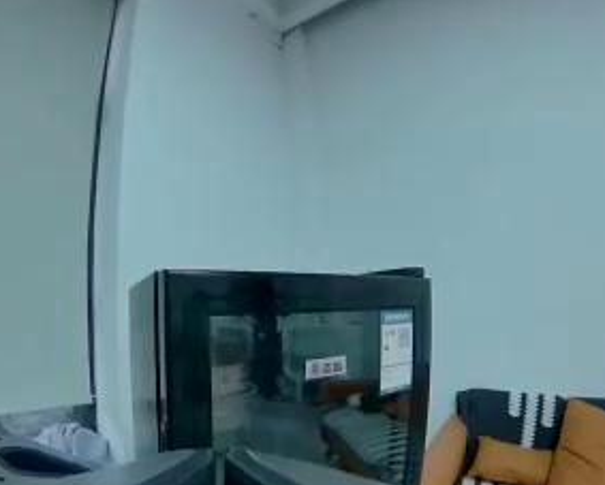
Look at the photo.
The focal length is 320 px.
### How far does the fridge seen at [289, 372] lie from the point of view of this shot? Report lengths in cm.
34.1 centimetres.

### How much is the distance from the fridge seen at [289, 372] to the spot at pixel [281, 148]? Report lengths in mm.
1630 millimetres.

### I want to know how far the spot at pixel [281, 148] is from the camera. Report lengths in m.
1.822 metres.

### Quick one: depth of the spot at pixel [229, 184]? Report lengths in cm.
145.0 centimetres.

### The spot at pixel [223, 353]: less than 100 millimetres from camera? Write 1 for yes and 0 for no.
0

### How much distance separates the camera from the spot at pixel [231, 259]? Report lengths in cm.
139.2 centimetres.

